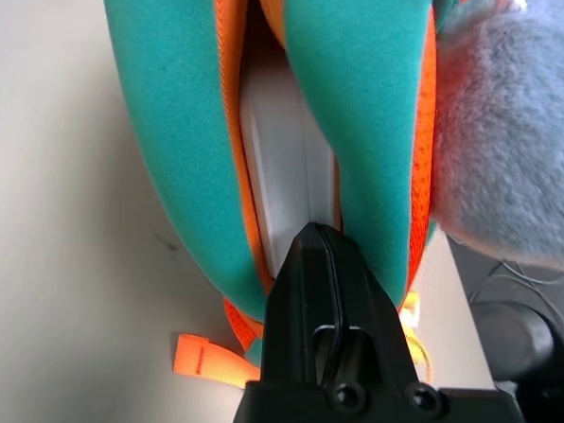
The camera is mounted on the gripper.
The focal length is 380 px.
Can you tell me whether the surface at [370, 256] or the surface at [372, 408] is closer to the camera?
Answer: The surface at [372, 408].
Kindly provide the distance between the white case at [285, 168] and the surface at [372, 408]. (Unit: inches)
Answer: 2.8 in.
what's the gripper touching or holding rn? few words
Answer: teal and orange pouch, at its opening
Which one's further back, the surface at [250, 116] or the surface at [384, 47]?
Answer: The surface at [250, 116].
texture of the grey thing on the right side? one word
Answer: fuzzy
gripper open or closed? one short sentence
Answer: The gripper looks closed, with its fingers together.
